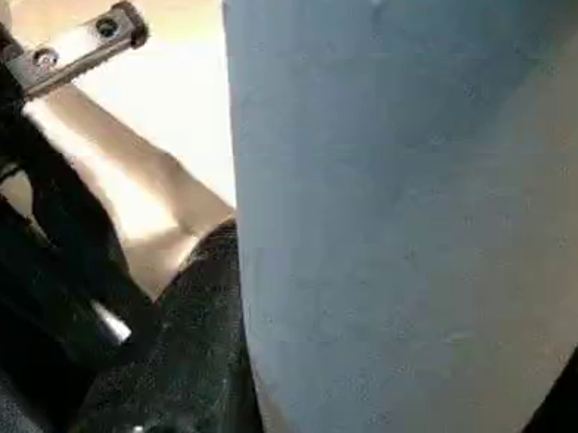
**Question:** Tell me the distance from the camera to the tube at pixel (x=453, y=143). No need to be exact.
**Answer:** 44 mm

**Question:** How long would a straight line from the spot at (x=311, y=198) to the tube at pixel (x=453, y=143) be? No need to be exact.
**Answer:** 14 mm

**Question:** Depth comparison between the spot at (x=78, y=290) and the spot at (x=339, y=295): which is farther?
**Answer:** The spot at (x=78, y=290)

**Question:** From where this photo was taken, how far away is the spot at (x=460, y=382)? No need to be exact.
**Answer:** 62 mm

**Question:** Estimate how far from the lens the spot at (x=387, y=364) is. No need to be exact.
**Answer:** 60 mm

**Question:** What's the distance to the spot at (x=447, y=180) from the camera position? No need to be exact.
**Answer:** 46 mm

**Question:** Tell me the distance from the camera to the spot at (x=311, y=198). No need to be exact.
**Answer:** 52 mm

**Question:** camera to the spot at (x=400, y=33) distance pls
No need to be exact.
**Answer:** 40 mm

